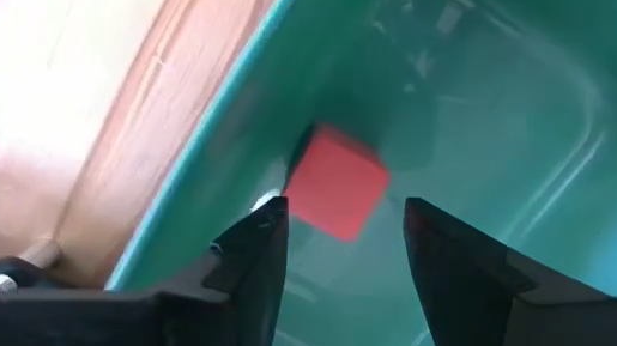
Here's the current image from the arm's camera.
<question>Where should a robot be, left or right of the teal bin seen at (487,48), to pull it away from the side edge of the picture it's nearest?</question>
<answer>left</answer>
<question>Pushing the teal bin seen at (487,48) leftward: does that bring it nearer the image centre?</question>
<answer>yes</answer>
